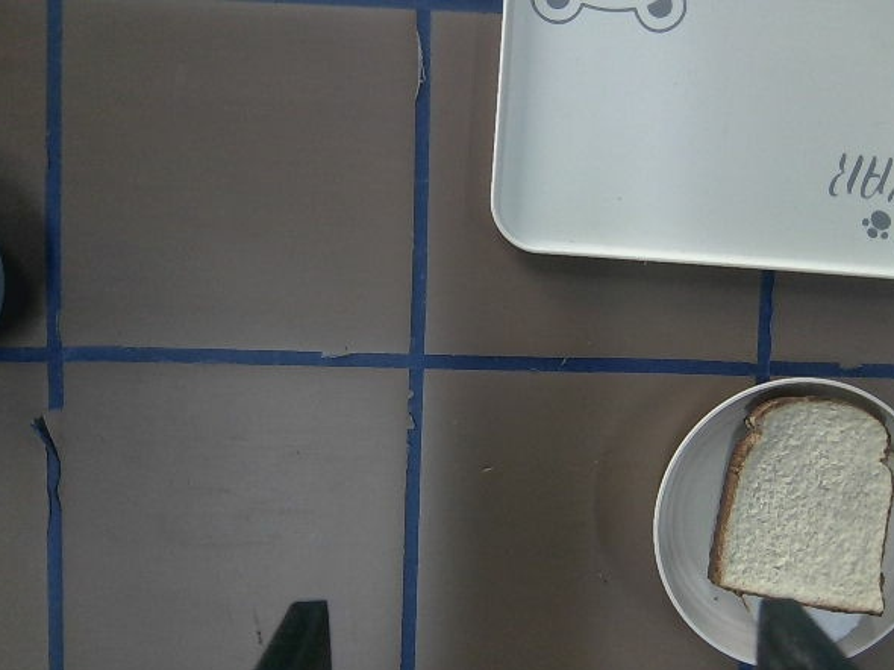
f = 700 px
Prompt: Is the bread left or right of the robot hand?
Response: Right.

Prompt: L/R offset to the plate at x=688, y=496 from the tips, in centimetres?
Response: Right by 12.3cm.

Prompt: Would the gripper still be short of the bread after advancing 10cm in the direction it points?
Response: Yes.

Prompt: How far in the gripper's pointing direction does the plate at x=688, y=496 lie beyond the fingertips, in centimetres?
Response: 29.6cm.

